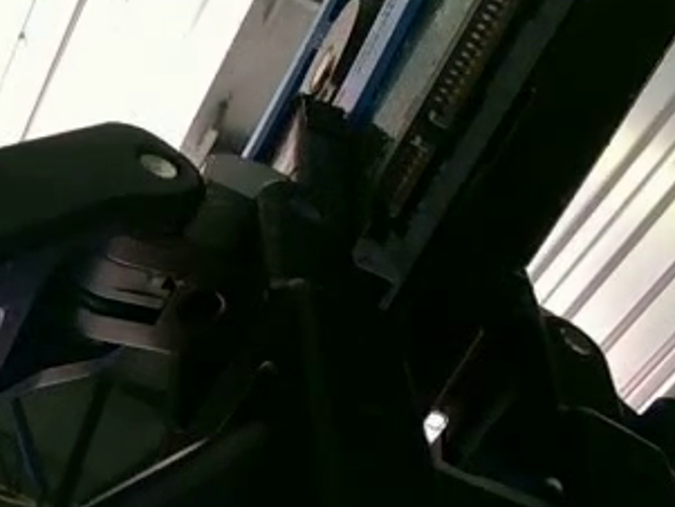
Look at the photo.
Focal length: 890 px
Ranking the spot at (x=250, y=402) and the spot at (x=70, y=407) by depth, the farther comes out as the spot at (x=70, y=407).
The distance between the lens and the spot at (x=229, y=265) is 4 inches.
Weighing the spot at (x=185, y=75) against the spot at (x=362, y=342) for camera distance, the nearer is the spot at (x=362, y=342).
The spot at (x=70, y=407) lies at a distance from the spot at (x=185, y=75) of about 50 inches.
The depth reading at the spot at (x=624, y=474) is 4 inches.
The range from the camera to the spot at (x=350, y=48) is 7 inches.
